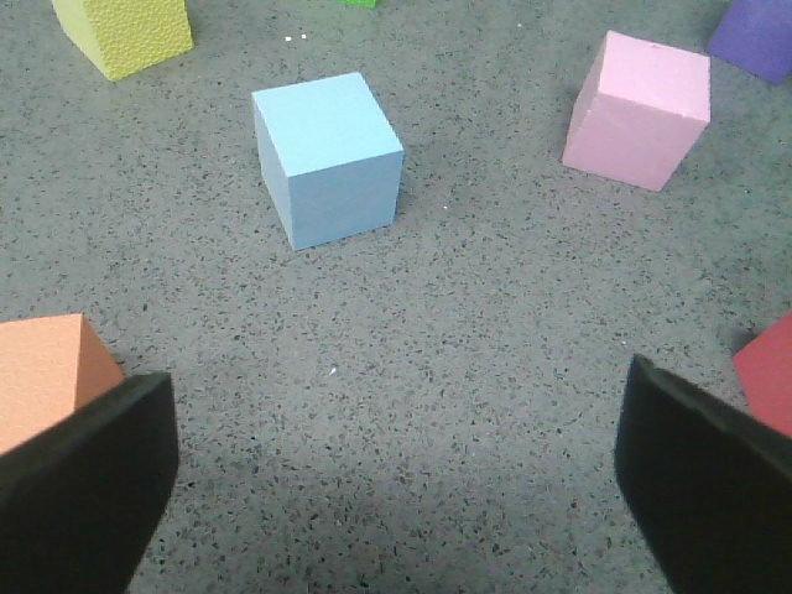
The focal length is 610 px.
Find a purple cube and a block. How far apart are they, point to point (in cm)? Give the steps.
Purple cube: at (751, 37), depth ≈ 44.1 cm
Block: at (641, 105), depth ≈ 33.5 cm
Offset in the image plane ≈ 14.4 cm
Depth offset = 44.1 − 33.5 = 10.6 cm
Total distance = √(offset in the image plane² + depth offset²) = √(14.4² + 10.6²) = 17.9 cm
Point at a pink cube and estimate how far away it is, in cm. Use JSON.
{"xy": [762, 364], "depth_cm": 29.6}
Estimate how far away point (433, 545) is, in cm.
25.5
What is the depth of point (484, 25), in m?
0.460
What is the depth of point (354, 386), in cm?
29.1
